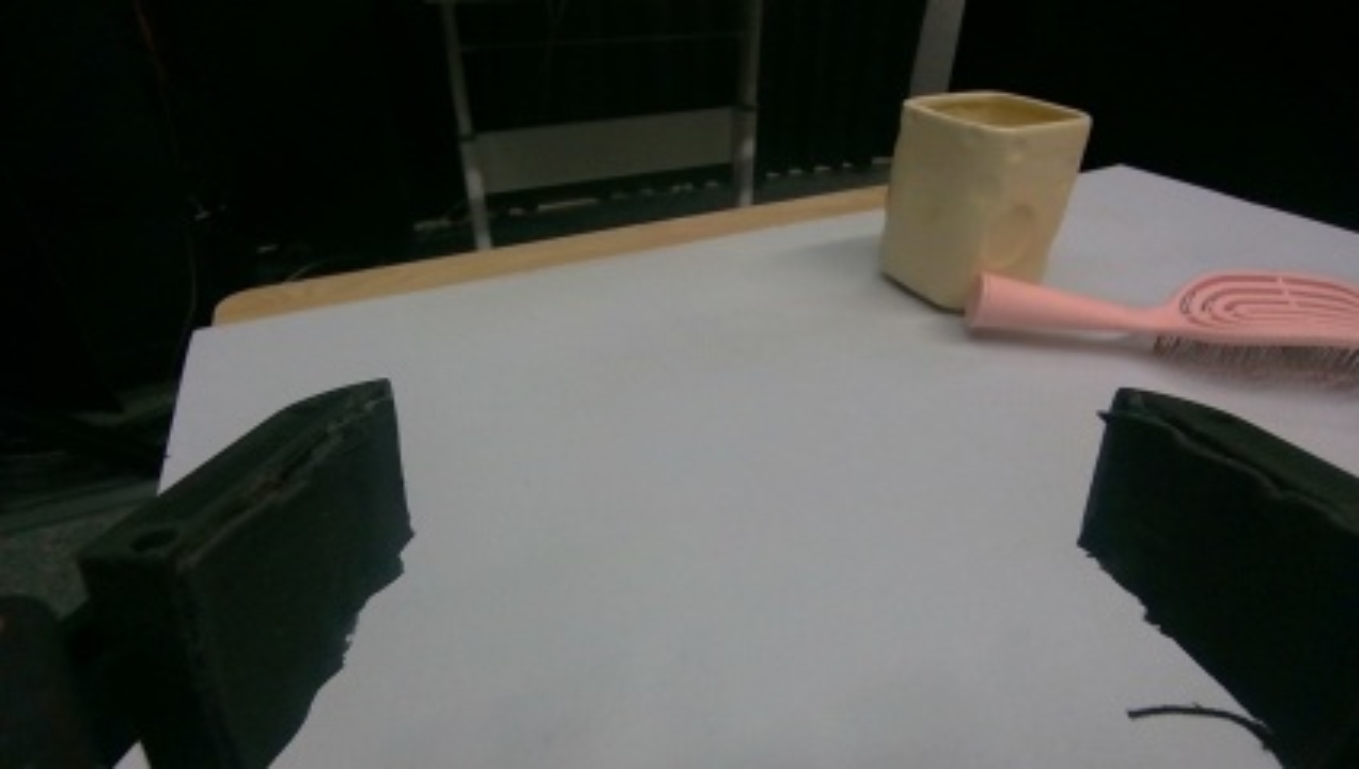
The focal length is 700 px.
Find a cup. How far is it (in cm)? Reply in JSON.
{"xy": [988, 152], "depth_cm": 36.6}
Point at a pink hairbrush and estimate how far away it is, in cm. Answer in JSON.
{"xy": [1258, 322], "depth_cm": 36.2}
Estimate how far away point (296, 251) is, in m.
1.781
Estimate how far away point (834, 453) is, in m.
0.314
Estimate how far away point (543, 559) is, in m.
0.261
